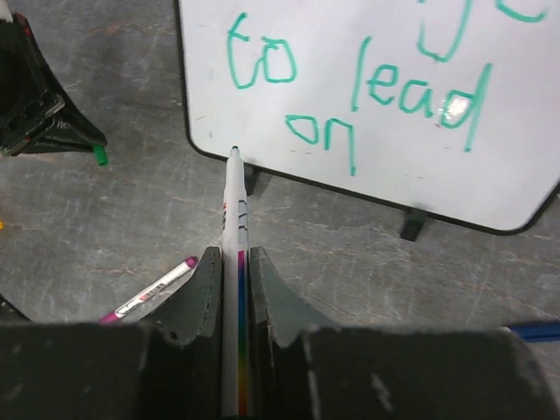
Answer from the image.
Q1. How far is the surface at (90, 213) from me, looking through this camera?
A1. 39.9cm

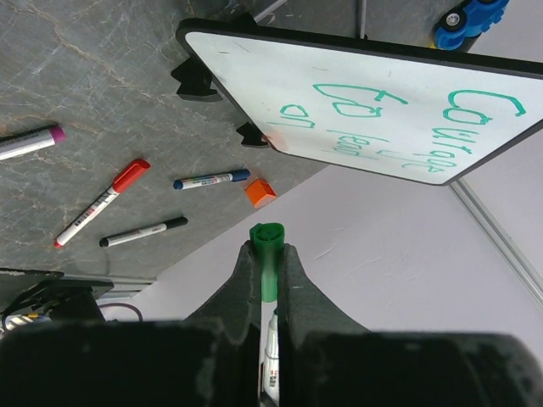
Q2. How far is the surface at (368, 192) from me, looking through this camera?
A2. 87.5cm

